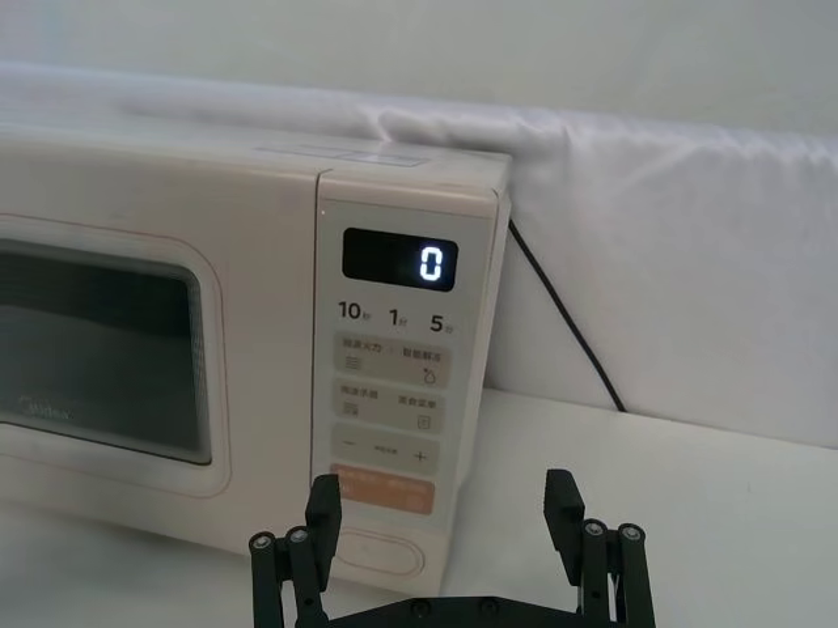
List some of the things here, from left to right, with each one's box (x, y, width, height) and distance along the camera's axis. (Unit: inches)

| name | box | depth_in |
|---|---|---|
| white microwave oven | [0, 113, 509, 481] | 10.5 |
| white cloth | [0, 64, 838, 383] | 18.9 |

